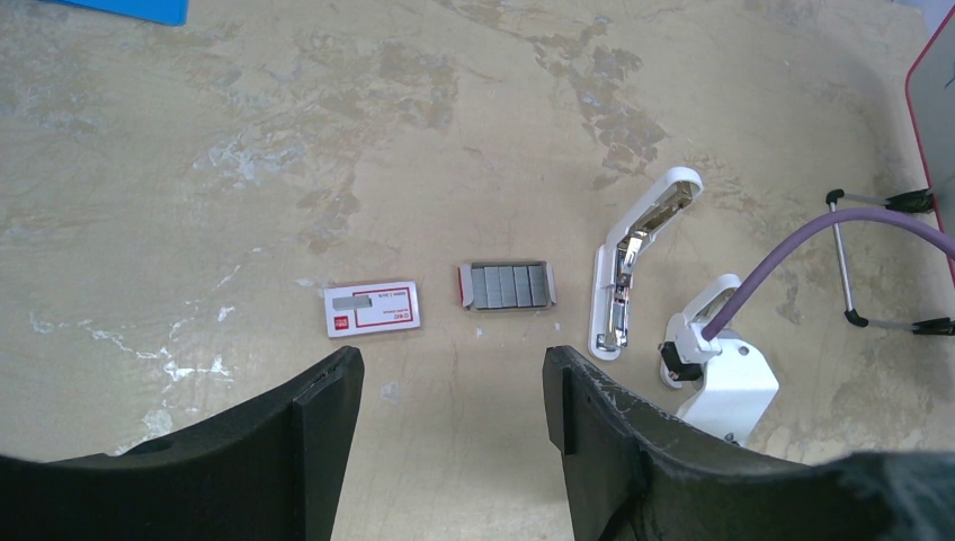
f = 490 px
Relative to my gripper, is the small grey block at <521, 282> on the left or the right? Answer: right
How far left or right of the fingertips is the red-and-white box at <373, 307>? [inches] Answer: 3.0 inches to the left
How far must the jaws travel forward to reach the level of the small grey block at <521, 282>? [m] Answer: 0.193 metres
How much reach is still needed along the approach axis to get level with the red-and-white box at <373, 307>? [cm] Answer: 14.7 centimetres
